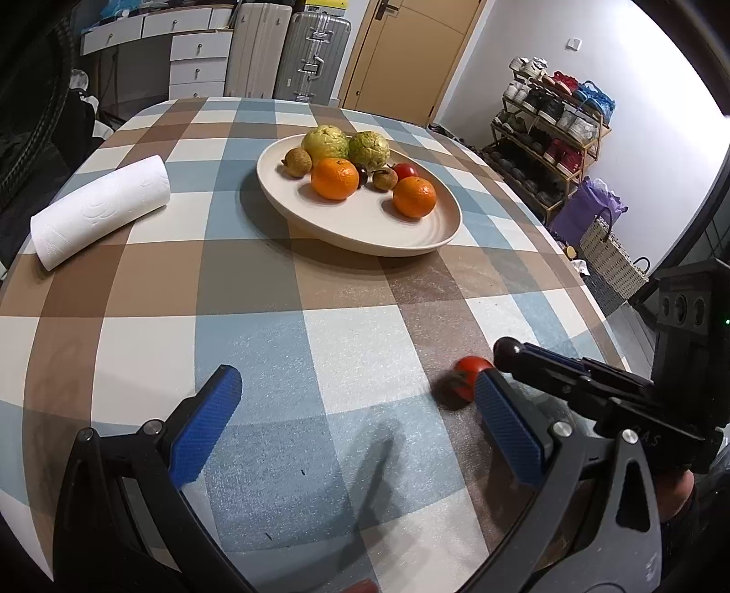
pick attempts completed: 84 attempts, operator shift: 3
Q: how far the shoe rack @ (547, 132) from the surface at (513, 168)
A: ~357 mm
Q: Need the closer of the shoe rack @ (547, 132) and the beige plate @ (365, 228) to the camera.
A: The beige plate, by the look of it.
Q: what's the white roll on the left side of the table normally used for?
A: it looks like a roll of paper towels, which is normally used for wiping up spills and drying things.
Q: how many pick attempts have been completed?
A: 84 attempts have been completed.
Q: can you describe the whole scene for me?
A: a table with a brown, blue and white checkered covering fills most of the view, holding a plate of mixed fruit, a white paper roll and a round red item near the gripper. behind it there are suitcases, a white desk with drawers and a closed door. a rack full of shoes stands against the wall on the right, with some bags beside it.
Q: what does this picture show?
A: a gripper reaches over a checkered tabletop with a plate of fruit, a white paper roll and a round red item on it.
